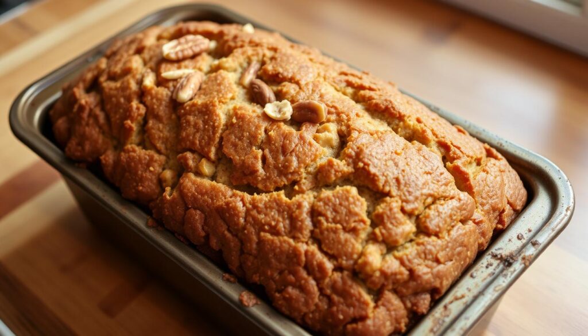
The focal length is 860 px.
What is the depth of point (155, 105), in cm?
52.9
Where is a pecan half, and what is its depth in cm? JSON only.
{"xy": [185, 47], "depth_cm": 55.2}
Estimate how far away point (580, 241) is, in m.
0.58
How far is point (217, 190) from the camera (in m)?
0.49
